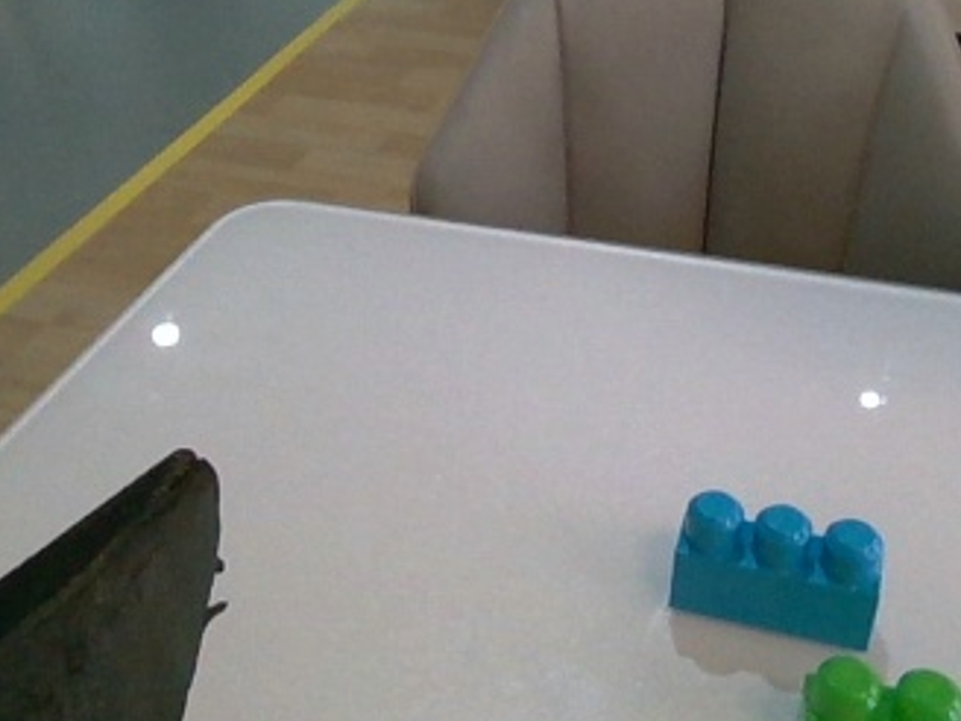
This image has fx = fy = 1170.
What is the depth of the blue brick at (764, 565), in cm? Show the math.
Physical span ≈ 9.0 cm
Edge pixels: (679, 547), (877, 589)
Apparent span = √((877 − 679)² + (589 − 547)²) = 202 px
Depth = focal length × physical span ÷ apparent span = 1170 × 9.0 ÷ 202 = 52.1 cm
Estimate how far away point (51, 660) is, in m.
0.074
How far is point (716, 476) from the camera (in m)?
0.655
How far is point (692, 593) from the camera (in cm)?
55.5
